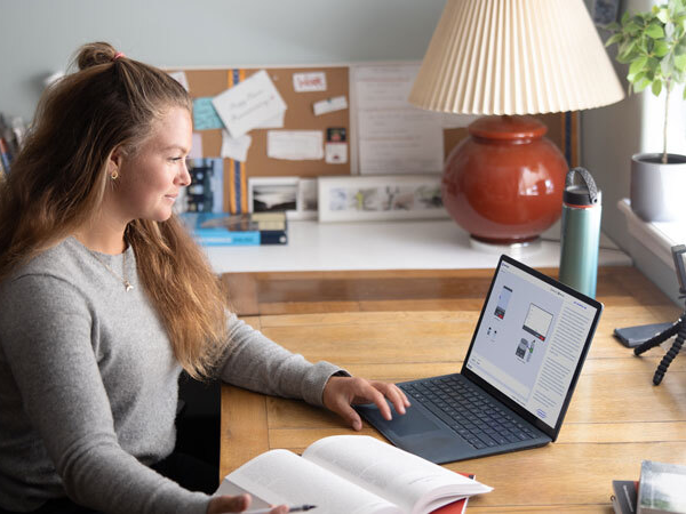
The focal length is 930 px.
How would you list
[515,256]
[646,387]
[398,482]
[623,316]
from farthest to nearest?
[515,256] > [623,316] > [646,387] > [398,482]

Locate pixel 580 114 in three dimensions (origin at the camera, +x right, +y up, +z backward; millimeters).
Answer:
(621, 373, -2446)

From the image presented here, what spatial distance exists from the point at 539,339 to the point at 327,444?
0.35m

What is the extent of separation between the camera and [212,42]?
2.39m

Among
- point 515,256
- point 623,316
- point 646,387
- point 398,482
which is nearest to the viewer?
point 398,482

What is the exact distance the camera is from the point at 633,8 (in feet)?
6.91

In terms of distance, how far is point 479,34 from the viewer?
6.48ft

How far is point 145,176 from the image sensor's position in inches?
52.2

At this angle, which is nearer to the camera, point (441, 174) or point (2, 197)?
point (2, 197)

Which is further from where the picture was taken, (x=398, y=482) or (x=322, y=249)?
(x=322, y=249)

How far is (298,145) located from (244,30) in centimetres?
33

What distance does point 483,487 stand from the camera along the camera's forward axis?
3.86 feet

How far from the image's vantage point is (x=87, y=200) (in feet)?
4.24

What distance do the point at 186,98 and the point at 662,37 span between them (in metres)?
0.92

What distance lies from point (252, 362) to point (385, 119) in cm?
113

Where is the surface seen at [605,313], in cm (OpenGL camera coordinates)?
(50, -11, -178)

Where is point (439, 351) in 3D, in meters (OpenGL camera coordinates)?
(0.17, -0.16, -1.62)

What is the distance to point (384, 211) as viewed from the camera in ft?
8.00

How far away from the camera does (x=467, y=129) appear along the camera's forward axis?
246 cm

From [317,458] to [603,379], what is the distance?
53 cm

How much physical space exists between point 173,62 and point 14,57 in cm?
41

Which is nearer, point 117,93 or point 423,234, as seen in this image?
point 117,93

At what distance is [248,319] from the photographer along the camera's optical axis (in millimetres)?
1782
